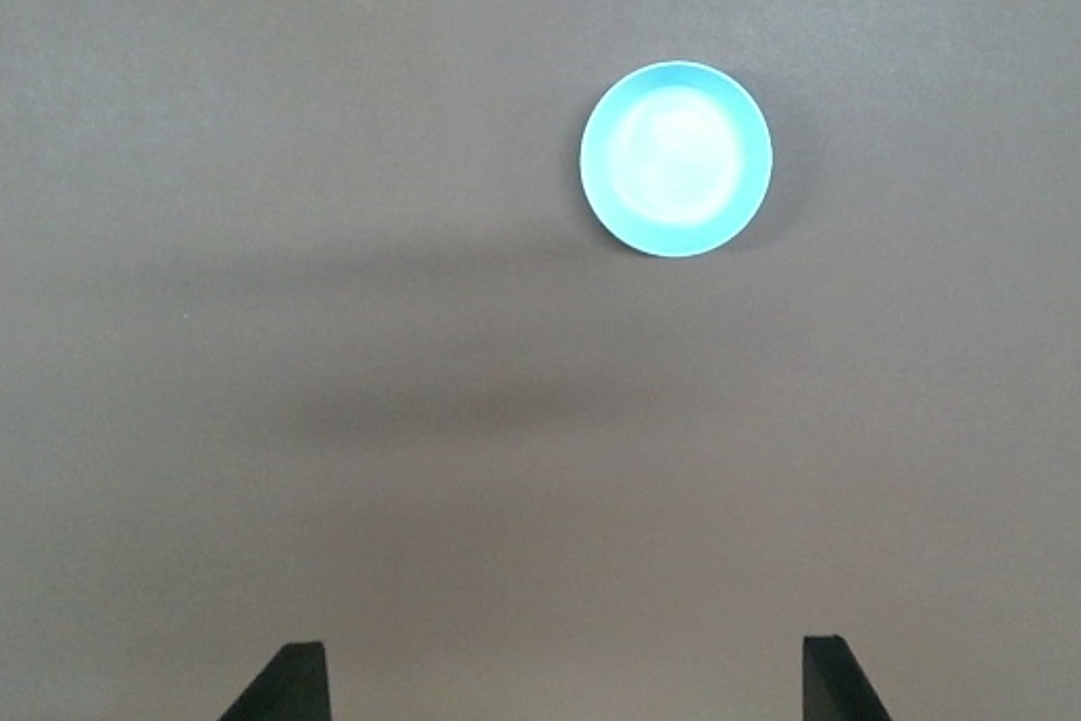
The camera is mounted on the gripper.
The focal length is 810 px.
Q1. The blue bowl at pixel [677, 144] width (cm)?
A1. ~12.7 centimeters

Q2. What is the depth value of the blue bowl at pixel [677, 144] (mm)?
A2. ~546 millimeters

